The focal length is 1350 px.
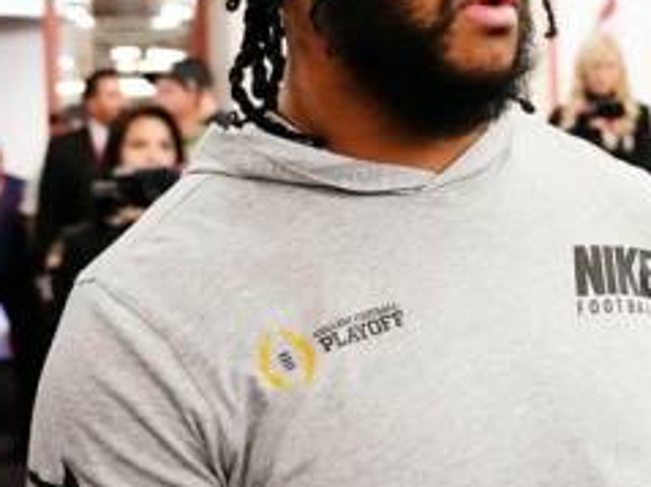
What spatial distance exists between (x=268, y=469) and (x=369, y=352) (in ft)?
0.31

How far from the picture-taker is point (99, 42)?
8808 millimetres

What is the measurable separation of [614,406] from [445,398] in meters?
0.12

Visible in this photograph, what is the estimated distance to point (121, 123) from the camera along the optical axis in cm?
347

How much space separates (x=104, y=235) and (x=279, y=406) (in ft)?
7.34

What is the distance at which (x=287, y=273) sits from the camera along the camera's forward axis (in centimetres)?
89

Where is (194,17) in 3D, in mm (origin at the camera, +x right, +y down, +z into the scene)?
(-817, -1436, 8624)

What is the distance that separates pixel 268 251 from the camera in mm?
896

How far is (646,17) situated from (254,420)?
26.1ft

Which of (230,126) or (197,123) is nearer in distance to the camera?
(230,126)

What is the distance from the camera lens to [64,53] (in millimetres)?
8406

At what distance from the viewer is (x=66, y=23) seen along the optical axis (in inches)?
333

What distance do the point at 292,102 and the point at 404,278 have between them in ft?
0.60

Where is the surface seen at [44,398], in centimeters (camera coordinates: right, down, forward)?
(-17, 10, 88)

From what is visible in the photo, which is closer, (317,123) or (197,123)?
(317,123)

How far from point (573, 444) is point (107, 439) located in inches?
11.6

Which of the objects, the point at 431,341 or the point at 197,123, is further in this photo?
the point at 197,123

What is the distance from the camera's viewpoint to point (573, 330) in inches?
35.7

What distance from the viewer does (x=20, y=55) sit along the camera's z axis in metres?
10.1

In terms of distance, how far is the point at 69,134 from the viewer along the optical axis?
4.82 metres

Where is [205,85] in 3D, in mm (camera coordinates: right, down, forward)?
(-380, -511, 4390)
